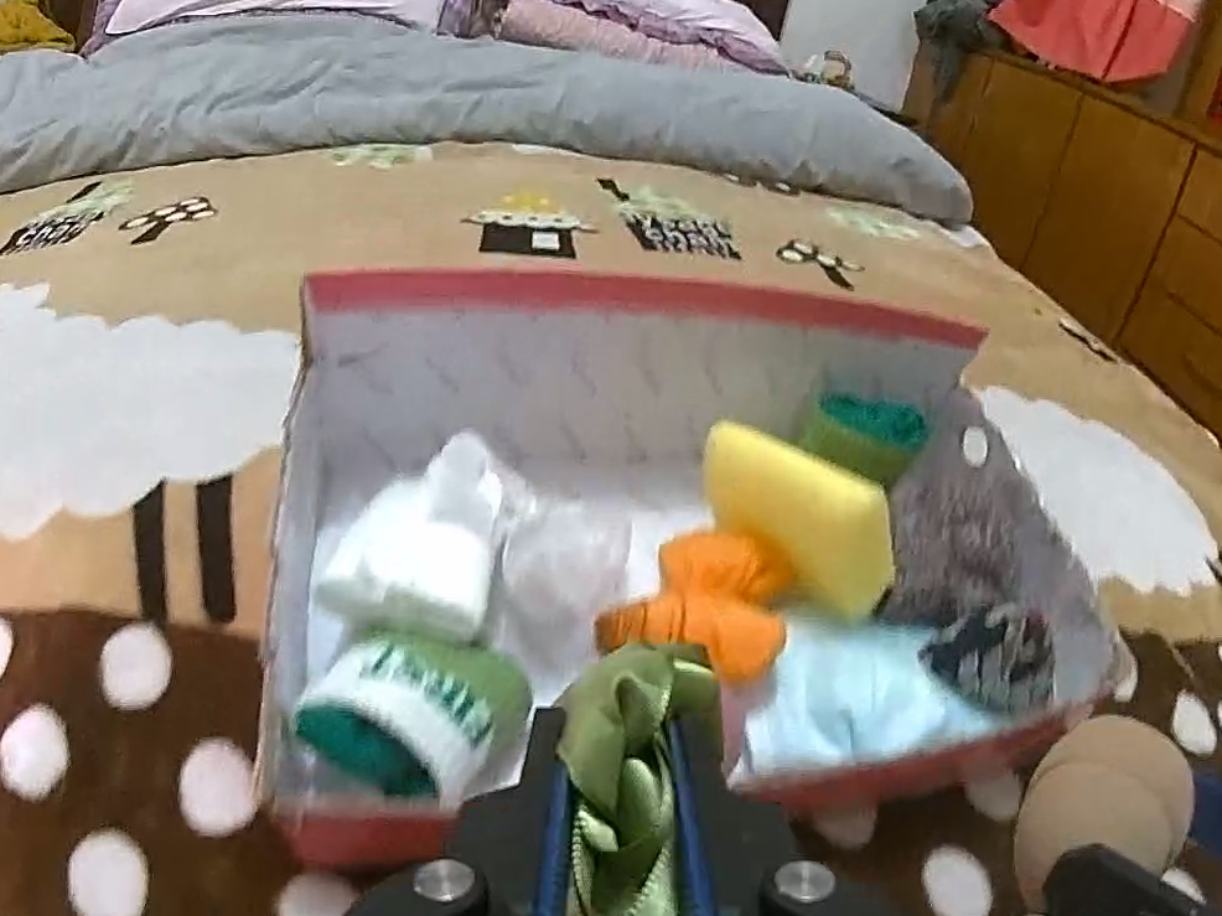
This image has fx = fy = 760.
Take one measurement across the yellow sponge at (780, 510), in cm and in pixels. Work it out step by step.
True span ≈ 7.3 cm
Edge pixels: (704, 472), (892, 566)
Span in the image = sqrt((892 - 704)^2 + (566 - 472)^2) = 210 px
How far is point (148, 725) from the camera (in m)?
0.202
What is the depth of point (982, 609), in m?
0.237
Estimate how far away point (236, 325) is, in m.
0.399
